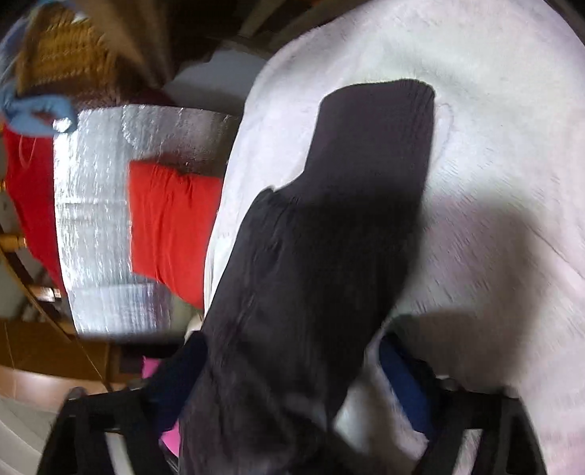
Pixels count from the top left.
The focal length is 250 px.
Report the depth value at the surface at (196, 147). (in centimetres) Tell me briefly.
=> Depth: 71.3cm.
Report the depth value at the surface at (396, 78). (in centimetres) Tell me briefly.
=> Depth: 11.6cm.
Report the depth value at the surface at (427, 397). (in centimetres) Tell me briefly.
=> Depth: 5.8cm.
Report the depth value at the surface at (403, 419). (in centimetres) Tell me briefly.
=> Depth: 9.1cm.
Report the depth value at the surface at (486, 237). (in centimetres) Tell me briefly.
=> Depth: 7.4cm.
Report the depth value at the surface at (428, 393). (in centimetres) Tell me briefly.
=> Depth: 5.9cm.
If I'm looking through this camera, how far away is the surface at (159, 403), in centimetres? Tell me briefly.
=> Roughly 5.9cm from the viewpoint.
